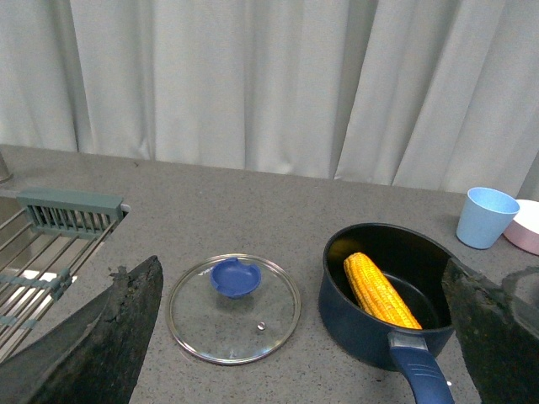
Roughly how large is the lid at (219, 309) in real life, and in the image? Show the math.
Real span ≈ 16.5 cm
Opposite edges: (168, 309), (300, 309)
Span in the image = 300 − 168 = 132 px
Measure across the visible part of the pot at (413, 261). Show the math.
Real span ≈ 17.8 cm
Opposite edges: (386, 224), (386, 369)
Span in the image = 369 − 224 = 145 px
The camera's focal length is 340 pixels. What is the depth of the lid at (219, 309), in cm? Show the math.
Distance from the camera = focal length × real span ÷ span in the image = 340 × 16.5 ÷ 132 = 42.5 cm
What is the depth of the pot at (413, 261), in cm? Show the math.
Distance from the camera = focal length × real span ÷ span in the image = 340 × 17.8 ÷ 145 = 41.7 cm
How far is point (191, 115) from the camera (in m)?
0.686
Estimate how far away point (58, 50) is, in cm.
65.7
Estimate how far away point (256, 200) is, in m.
0.643
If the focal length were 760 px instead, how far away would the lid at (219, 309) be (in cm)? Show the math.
Distance from the camera = focal length × real span ÷ span in the image = 760 × 16.5 ÷ 132 = 95.0 cm
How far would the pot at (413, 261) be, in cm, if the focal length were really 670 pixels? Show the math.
Distance from the camera = focal length × real span ÷ span in the image = 670 × 17.8 ÷ 145 = 82.2 cm
